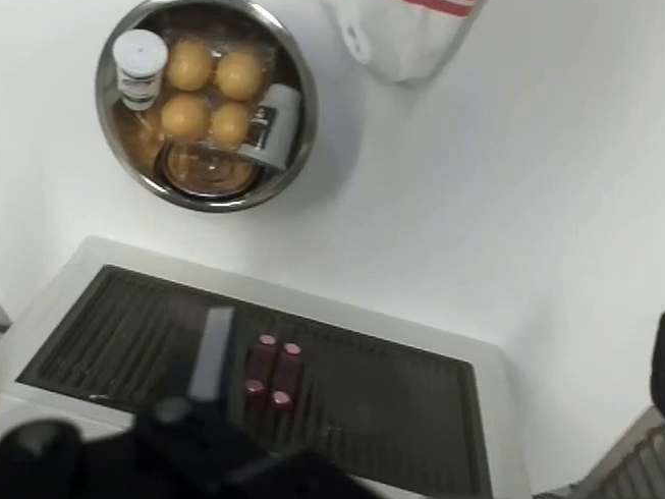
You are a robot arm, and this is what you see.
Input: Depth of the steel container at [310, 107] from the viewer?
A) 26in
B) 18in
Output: A
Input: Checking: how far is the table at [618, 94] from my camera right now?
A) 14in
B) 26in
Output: B
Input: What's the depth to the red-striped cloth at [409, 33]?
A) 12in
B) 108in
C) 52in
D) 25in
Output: D
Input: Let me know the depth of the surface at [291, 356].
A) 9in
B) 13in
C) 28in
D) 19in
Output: C
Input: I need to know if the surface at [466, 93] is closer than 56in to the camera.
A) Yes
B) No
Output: A
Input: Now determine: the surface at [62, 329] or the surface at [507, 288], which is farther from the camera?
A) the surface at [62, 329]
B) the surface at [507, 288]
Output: B
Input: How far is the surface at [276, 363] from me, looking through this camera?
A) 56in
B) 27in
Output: B
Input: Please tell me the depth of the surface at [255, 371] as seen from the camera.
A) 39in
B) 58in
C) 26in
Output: C
